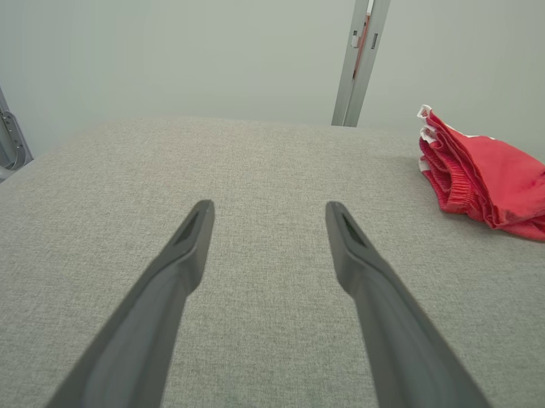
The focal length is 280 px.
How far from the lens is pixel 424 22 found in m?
0.656

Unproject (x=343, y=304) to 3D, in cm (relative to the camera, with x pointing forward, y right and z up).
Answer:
(20.9, 5.3, -7.5)

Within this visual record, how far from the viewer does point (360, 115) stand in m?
0.796

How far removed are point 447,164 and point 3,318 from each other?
407mm

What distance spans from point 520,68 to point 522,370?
0.869 meters

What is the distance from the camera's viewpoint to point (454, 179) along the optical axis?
10.84 inches

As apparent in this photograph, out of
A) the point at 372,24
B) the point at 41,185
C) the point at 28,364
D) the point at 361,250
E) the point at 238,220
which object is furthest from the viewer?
the point at 372,24

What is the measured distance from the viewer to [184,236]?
86mm

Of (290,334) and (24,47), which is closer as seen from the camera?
(290,334)

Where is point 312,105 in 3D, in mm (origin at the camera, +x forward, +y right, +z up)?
(778, 114, 282)

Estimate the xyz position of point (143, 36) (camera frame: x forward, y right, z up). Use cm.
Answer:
(67.0, -33.2, 43.3)

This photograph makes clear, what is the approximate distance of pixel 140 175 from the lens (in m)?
0.311

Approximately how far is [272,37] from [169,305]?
75.3 centimetres

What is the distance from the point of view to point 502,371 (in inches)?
7.31

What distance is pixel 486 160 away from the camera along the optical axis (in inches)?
11.85

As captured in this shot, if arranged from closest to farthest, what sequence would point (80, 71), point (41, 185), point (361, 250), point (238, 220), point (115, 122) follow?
point (361, 250) → point (238, 220) → point (41, 185) → point (115, 122) → point (80, 71)

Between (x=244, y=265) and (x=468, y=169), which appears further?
(x=468, y=169)

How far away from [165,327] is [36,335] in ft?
0.586

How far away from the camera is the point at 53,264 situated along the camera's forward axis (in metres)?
0.212

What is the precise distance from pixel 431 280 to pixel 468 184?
11.0 centimetres

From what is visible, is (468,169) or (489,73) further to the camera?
(489,73)

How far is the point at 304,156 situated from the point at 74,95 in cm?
78.1

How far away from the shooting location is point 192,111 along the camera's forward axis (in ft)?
2.586
